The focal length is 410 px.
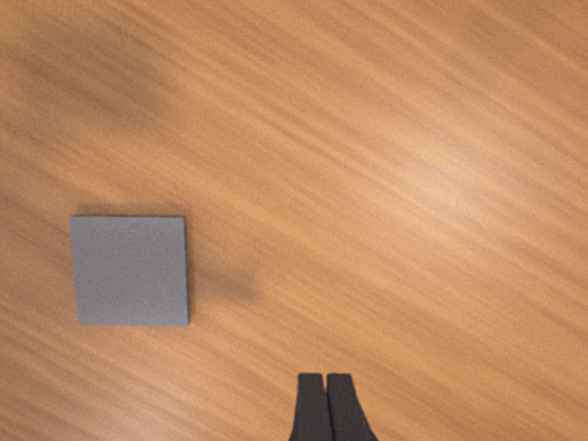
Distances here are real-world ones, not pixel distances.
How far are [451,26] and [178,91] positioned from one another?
0.404 feet

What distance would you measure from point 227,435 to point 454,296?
0.447 feet

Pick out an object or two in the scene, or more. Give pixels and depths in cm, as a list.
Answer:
- tile (131, 270): 19.7 cm

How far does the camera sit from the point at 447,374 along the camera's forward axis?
0.207 meters

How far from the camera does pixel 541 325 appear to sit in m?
0.201

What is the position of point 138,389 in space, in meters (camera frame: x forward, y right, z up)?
(0.214, -0.080, -0.087)

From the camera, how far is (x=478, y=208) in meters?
0.192

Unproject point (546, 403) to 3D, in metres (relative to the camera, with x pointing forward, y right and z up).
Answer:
(0.209, 0.127, -0.092)

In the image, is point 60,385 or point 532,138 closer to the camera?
point 532,138

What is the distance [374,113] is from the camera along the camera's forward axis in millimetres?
186

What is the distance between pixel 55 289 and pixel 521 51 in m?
0.244

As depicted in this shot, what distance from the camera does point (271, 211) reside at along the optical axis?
195 mm

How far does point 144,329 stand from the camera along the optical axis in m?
0.208

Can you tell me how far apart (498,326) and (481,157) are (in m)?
0.083

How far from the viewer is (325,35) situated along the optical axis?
181mm

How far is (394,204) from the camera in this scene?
19.3 cm

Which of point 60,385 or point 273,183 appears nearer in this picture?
point 273,183
